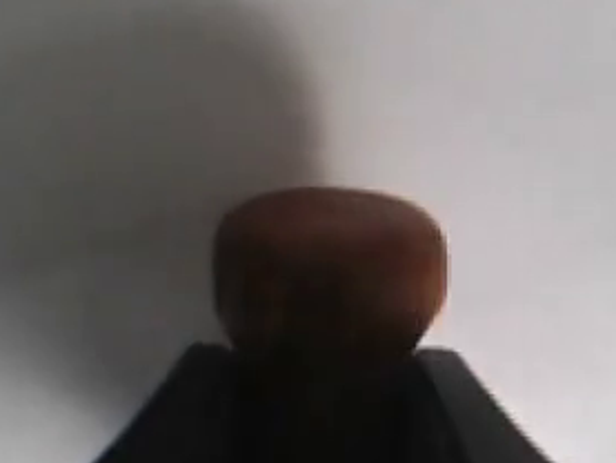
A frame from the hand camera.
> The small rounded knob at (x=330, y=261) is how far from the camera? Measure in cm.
The camera is 10.6cm from the small rounded knob at (x=330, y=261).
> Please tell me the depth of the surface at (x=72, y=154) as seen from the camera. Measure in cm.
The depth is 12.2cm.
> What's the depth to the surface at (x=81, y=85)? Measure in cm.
About 12.0cm.
